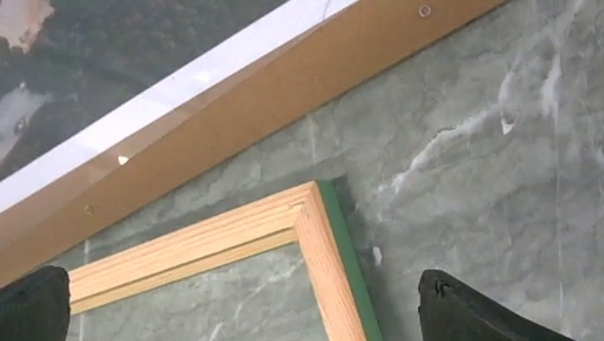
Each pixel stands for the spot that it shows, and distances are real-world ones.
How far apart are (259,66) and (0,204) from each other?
0.17m

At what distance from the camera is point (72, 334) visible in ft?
1.02

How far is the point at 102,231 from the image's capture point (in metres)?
0.30

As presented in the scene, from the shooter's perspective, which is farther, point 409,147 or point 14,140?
point 14,140

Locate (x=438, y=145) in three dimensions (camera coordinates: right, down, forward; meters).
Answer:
(0.054, -0.010, 0.243)

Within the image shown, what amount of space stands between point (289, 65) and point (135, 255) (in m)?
0.11

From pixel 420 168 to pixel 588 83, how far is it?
6.7 cm

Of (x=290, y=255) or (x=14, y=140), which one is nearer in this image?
(x=290, y=255)

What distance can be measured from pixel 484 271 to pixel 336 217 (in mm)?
62

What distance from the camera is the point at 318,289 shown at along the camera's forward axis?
0.24m

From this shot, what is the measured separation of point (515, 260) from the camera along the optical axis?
0.760 ft

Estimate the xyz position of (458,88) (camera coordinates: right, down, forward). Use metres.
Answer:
(0.061, -0.032, 0.240)

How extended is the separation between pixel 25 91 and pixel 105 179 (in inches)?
2.86

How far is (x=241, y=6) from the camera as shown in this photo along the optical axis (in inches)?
10.65

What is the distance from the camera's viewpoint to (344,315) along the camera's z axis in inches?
9.18

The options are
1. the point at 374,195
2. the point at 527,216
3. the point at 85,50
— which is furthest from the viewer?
the point at 85,50

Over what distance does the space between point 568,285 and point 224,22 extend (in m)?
0.18

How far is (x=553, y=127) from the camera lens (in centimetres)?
22.8

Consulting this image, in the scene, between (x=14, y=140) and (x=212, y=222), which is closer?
(x=212, y=222)

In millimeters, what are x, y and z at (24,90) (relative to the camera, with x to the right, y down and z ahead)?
(-152, -44, 320)

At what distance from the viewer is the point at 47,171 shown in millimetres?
313

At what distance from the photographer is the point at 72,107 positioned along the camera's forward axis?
0.31m

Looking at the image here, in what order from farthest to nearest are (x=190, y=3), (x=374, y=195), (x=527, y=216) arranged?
(x=190, y=3) > (x=374, y=195) > (x=527, y=216)
